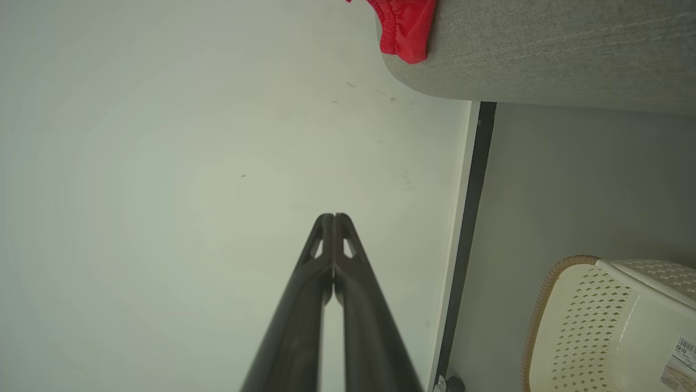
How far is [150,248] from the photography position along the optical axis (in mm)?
647

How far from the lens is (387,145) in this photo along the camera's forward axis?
0.649 meters

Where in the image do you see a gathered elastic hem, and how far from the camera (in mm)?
(388, 29), 295 mm

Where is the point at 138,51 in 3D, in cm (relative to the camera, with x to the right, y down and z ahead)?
(-38.8, -26.7, 50.6)

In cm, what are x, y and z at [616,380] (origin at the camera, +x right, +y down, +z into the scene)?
(43.6, 29.7, 40.1)

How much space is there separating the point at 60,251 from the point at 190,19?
60.6 cm

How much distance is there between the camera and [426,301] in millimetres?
850

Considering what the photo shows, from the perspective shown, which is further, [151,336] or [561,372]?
[151,336]

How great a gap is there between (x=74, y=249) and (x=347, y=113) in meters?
0.714

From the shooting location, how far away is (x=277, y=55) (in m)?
0.549

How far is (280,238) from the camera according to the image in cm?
69.7

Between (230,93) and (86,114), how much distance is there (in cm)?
28.6

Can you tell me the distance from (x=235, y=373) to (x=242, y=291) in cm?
34.4

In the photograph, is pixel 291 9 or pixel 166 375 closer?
pixel 291 9

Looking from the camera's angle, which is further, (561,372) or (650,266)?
(561,372)

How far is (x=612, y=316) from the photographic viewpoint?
393mm

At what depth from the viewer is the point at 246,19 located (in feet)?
1.705

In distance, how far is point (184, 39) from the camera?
51.3 centimetres
